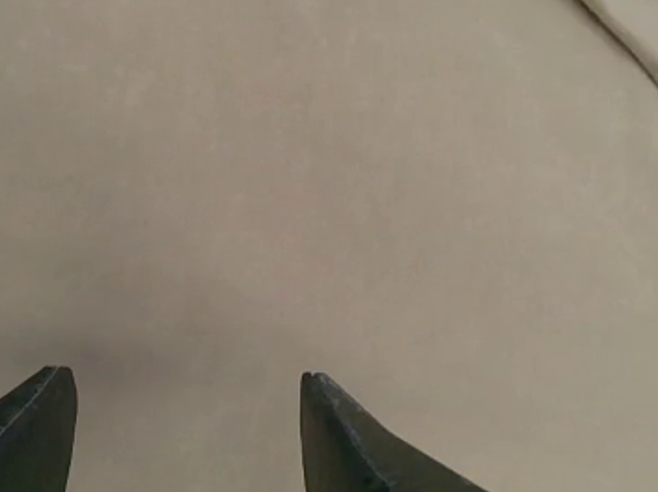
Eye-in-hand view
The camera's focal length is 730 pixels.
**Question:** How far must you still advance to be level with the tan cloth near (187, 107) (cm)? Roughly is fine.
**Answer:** about 10 cm

